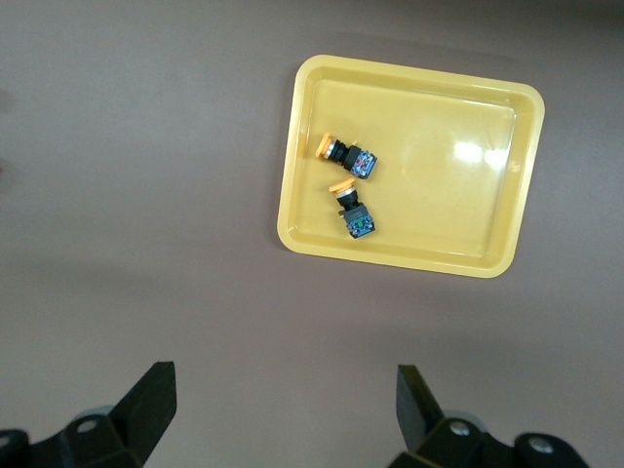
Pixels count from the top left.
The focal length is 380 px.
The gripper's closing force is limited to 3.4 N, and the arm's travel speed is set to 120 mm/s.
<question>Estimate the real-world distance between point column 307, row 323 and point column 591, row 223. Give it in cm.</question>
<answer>44.0</answer>
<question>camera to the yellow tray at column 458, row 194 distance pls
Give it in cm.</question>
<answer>54.0</answer>
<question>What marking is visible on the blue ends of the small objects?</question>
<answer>Small multicoloured speckles</answer>
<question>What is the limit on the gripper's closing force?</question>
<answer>3.4 N</answer>
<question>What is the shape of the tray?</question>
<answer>Rectangular with rounded corners</answer>
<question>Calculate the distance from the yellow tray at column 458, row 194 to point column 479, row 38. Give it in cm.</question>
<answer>21.2</answer>
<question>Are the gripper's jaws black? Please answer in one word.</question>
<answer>Yes</answer>
